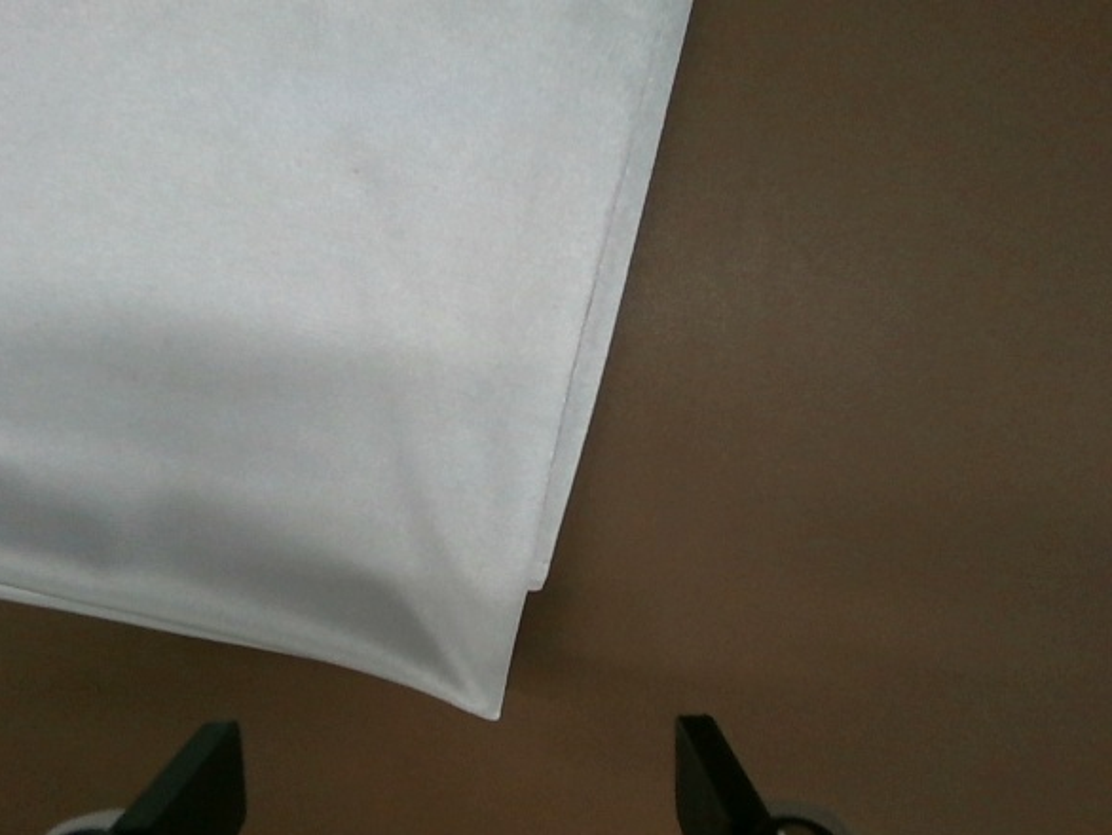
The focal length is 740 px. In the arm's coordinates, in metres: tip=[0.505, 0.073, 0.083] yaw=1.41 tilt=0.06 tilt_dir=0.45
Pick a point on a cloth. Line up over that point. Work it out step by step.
Cloth: at (262, 274)
Going straight down, the gripper lands at: (465, 611)
Gap right in the picture ≈ -0.060 m
Gap up in the picture ≈ 0.106 m
Picture right, in the arm's axes = (cos(yaw), sin(yaw)) = (cos(1.41), sin(1.41)) = (0.160, 0.987)
Picture up, in the arm's axes = (-sin(yaw), cos(yaw)) = (-0.987, 0.160)
Move = gap right · picture right + gap up · picture up = -0.060 · (0.160, 0.987) + 0.106 · (-0.987, 0.160) = (-0.114, -0.042) m
Target = tip + move = (0.505, 0.073) + (-0.114, -0.042) = (0.391, 0.031) m
Distance to move = √((-0.114)² + (-0.042)²) = 0.121 m
Lined up before moving (within 0.02 m)? 0.121 ≥ 0.02, so no
